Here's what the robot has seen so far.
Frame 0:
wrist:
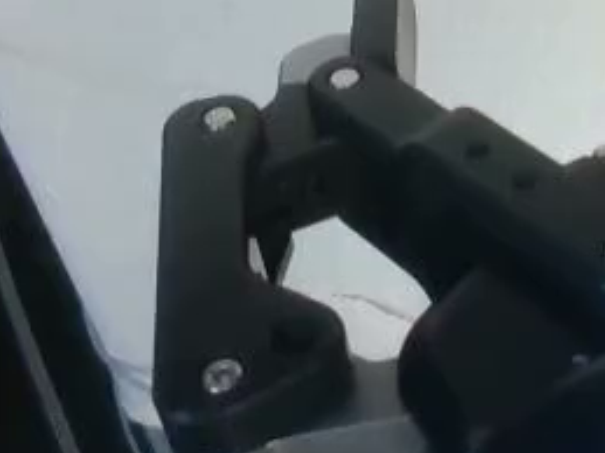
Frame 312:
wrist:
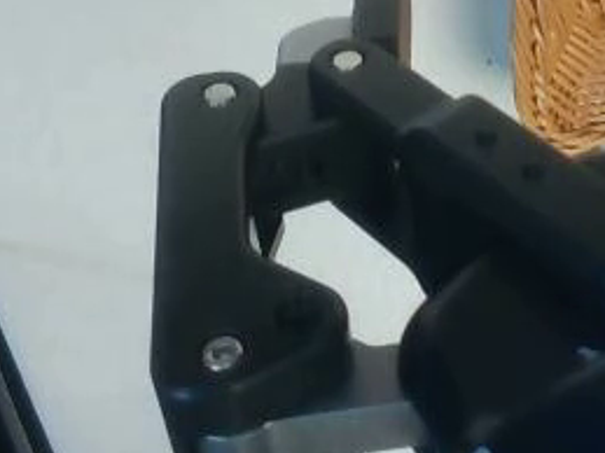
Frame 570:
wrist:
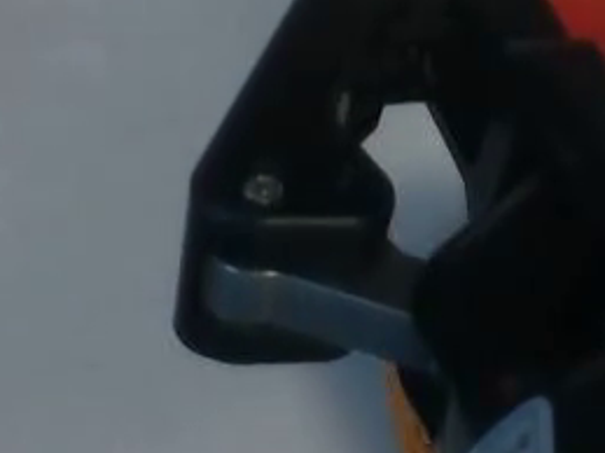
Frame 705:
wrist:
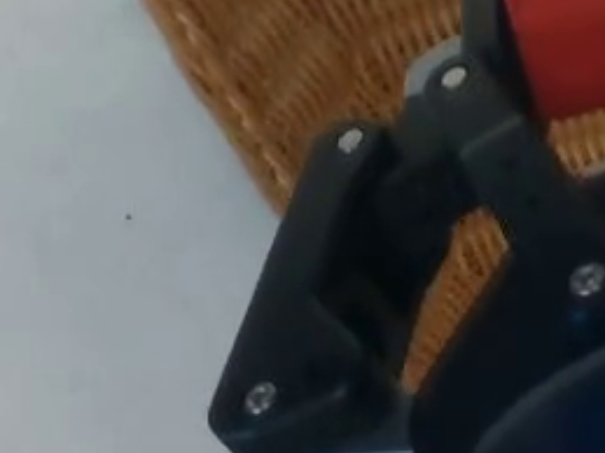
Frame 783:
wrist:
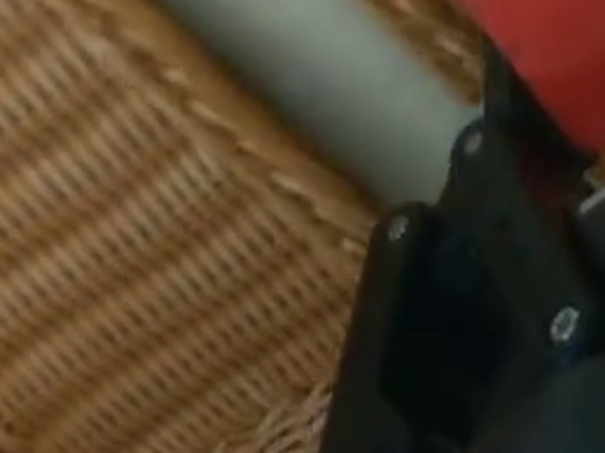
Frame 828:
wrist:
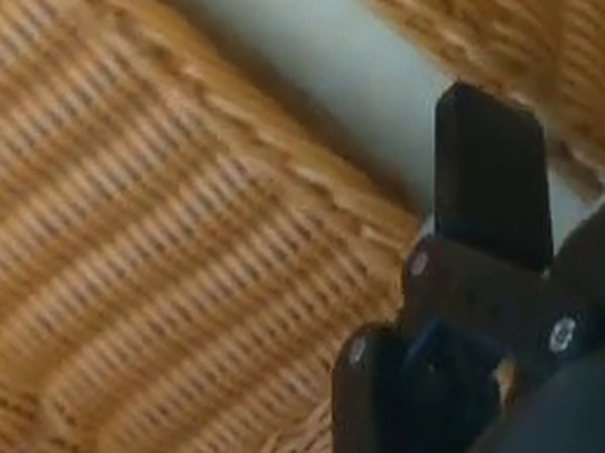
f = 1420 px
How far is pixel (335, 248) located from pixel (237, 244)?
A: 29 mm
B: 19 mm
A

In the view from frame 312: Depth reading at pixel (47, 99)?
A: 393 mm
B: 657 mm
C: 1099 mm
B

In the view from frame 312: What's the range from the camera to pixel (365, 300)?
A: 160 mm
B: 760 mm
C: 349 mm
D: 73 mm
B

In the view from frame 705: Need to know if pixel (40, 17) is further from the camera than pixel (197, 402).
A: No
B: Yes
A

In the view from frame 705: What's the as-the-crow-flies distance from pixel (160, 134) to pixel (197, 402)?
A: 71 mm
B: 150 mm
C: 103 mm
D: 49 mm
B

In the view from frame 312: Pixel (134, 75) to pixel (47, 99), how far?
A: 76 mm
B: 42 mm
B

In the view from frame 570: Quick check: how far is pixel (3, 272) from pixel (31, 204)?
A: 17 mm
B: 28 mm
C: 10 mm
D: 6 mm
B

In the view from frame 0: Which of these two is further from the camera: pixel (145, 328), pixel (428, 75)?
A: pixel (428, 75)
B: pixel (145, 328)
B

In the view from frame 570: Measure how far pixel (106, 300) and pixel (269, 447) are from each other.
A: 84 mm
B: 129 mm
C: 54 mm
A

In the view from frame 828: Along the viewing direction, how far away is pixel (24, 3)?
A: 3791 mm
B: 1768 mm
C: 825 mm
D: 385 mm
D

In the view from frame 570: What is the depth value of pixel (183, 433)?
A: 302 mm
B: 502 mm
B

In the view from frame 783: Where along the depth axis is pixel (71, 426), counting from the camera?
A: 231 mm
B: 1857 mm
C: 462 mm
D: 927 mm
C

